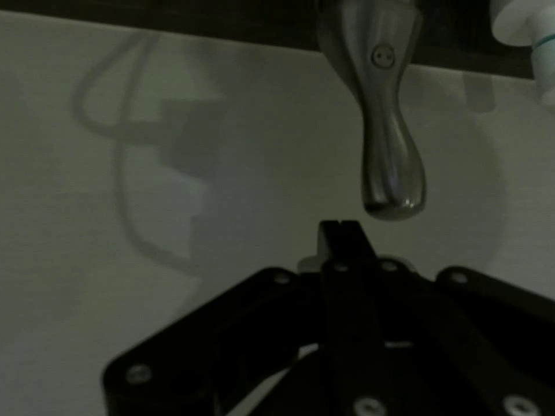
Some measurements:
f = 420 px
Let me know the depth of the surface at (349, 85). (in cm) ~19.0 cm
What depth would a depth sensor at the camera report for the handle at pixel (393, 156) (cm)? ~16.1 cm
Which is closest to the camera between the surface at (167, 250) and the surface at (494, 249)? the surface at (167, 250)
Along the viewing direction, how far away is the surface at (219, 79) (cm)? ~29.1 cm
